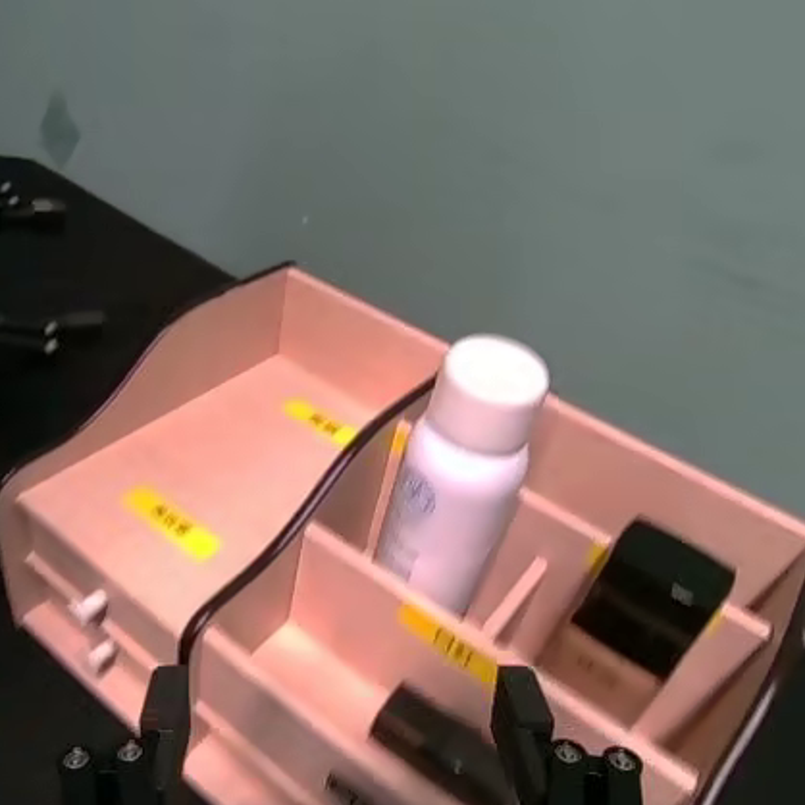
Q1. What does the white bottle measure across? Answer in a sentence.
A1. The real width of the white bottle is roughly 4 cm.

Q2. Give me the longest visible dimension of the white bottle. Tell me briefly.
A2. The estimated length of the white bottle is 10 cm.

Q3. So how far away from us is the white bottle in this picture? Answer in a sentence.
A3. The camera's distance to the white bottle comes out to 26 cm.

